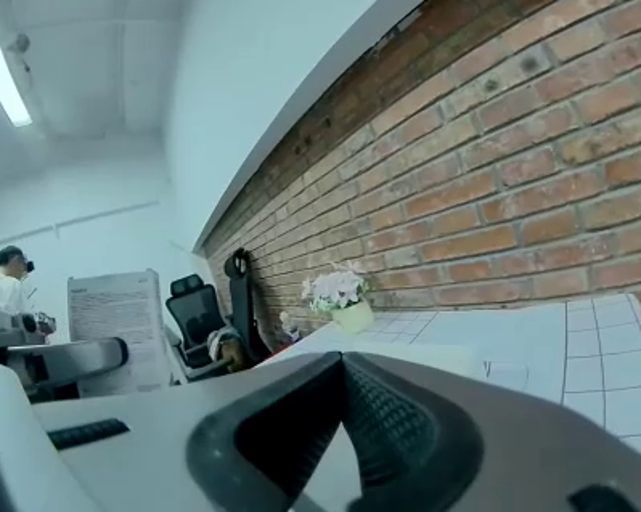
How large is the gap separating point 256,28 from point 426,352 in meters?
1.032

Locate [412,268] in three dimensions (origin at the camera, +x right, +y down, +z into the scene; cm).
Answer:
(24.6, 3.7, 62.5)

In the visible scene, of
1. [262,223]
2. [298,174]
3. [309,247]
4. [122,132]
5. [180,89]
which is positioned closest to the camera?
[298,174]

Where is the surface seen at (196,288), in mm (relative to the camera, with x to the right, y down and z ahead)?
(-1344, 360, 2509)

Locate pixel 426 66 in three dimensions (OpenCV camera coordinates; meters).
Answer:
(0.231, -0.418, 0.415)

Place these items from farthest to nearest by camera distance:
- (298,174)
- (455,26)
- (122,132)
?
(122,132)
(298,174)
(455,26)

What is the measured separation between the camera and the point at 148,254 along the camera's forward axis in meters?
2.567

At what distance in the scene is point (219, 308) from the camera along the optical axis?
2590 mm

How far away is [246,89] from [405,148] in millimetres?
645

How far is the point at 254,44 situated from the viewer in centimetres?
65.0

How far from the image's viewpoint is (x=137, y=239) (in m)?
2.507

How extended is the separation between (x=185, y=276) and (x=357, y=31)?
301.0 centimetres

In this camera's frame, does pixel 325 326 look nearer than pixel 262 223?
Yes

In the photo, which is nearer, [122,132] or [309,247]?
[309,247]

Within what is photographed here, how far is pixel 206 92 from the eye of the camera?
3.596ft

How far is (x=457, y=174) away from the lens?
17.94 inches

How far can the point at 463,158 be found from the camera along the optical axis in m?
0.433

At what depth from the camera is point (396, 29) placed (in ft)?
1.396

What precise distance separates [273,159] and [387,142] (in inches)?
23.49

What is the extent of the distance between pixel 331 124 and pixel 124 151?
320.4 centimetres

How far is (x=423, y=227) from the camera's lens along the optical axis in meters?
0.561

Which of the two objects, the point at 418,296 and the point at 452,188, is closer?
the point at 452,188

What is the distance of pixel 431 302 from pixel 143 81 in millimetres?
3114
